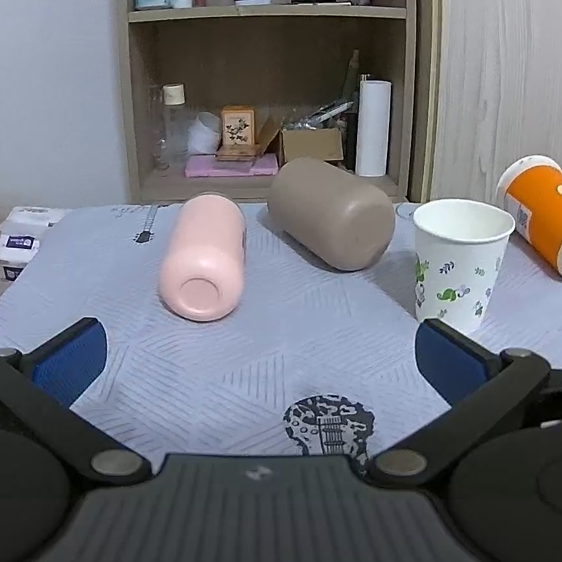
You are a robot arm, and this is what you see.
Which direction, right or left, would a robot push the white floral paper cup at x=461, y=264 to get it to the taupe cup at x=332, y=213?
left
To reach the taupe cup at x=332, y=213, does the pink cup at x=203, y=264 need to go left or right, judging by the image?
right
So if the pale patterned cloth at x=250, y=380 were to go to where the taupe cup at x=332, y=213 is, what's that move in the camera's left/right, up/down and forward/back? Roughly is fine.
65 mm to the right, 103 mm up, 100 mm forward
